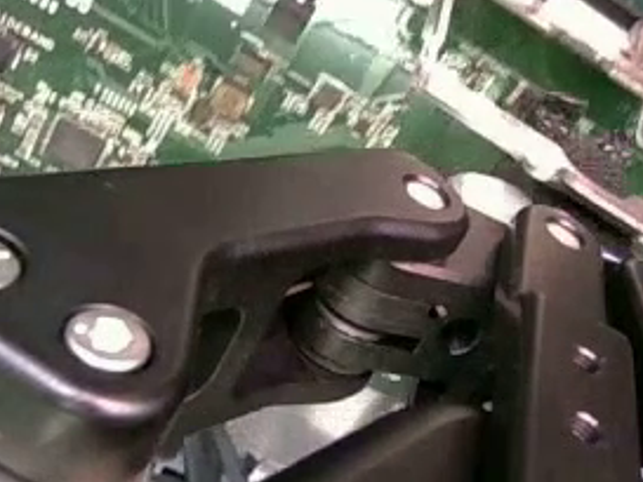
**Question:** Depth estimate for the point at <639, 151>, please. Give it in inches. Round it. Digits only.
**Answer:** 7

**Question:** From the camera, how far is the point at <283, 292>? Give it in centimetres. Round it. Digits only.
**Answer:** 10

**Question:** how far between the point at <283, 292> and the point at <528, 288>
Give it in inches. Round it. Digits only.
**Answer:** 1

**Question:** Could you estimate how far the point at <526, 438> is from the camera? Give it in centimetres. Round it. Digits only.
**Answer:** 8

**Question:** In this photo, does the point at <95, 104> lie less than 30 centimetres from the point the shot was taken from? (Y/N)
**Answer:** Y

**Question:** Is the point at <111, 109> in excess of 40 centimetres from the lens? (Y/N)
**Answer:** N

